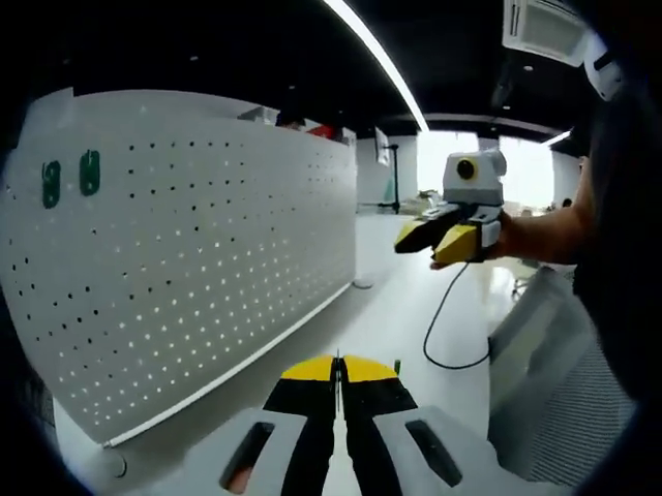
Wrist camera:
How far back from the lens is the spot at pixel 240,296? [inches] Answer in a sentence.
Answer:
From where the picture was taken, the spot at pixel 240,296 is about 11.6 inches away.
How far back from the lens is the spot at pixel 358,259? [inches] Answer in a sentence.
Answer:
From where the picture was taken, the spot at pixel 358,259 is about 32.1 inches away.
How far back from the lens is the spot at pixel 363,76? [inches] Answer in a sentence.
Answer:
From where the picture was taken, the spot at pixel 363,76 is about 100.3 inches away.
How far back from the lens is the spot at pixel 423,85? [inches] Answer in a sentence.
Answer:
From where the picture was taken, the spot at pixel 423,85 is about 107.1 inches away.
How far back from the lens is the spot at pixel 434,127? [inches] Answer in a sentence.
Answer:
From where the picture was taken, the spot at pixel 434,127 is about 167.7 inches away.
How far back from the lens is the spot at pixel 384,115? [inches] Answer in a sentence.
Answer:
From where the picture was taken, the spot at pixel 384,115 is about 160.7 inches away.
